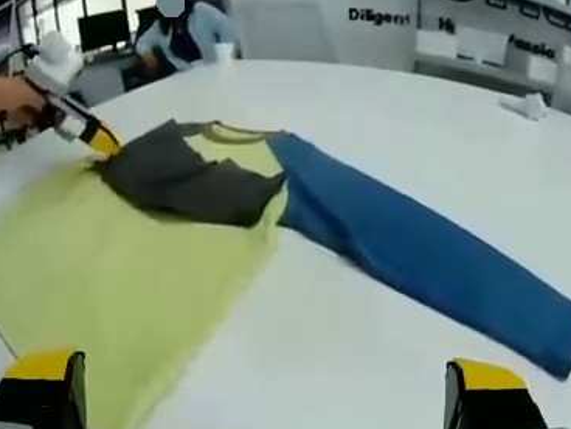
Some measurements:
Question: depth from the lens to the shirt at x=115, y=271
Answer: 25 cm

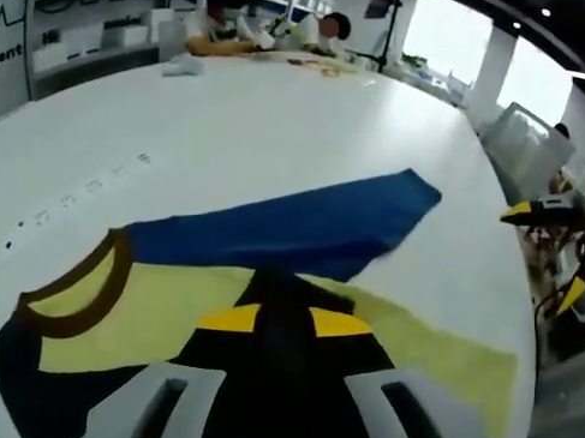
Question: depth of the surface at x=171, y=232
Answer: 22 cm

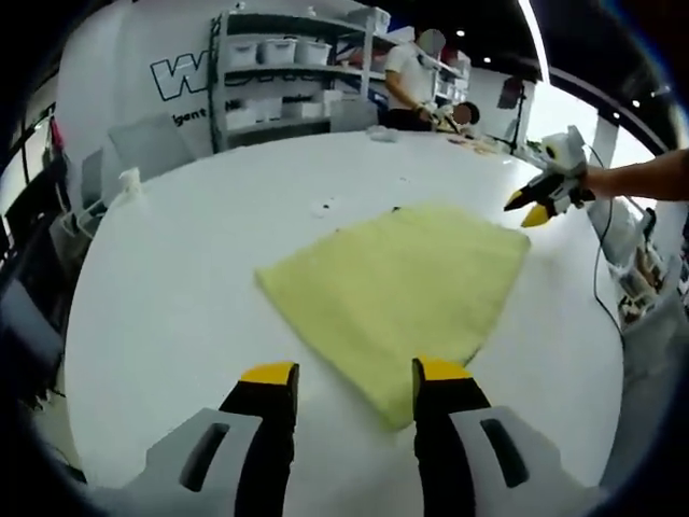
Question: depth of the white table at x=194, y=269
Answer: 23 cm

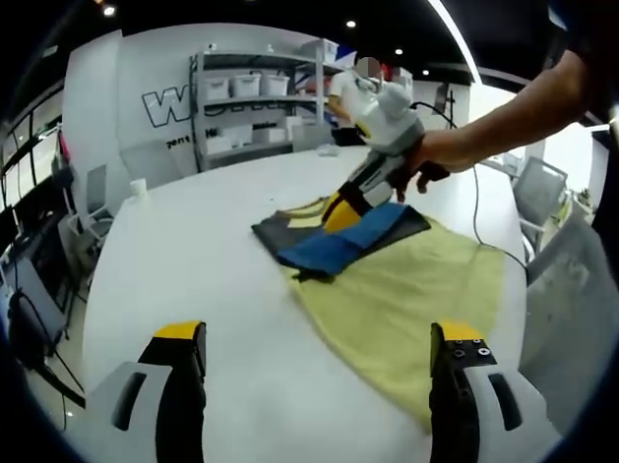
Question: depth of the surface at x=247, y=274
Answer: 29 cm

